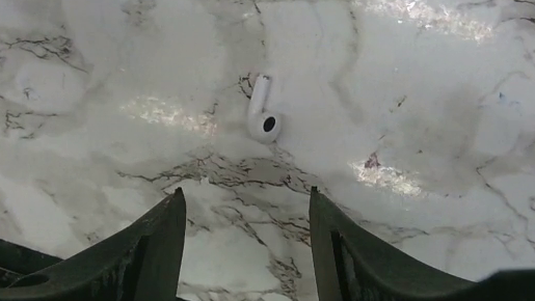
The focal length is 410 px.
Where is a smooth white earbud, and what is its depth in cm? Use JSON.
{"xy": [264, 125], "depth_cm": 19.2}
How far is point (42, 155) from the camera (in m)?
0.208
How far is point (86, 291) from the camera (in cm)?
6.8
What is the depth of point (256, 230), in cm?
21.2
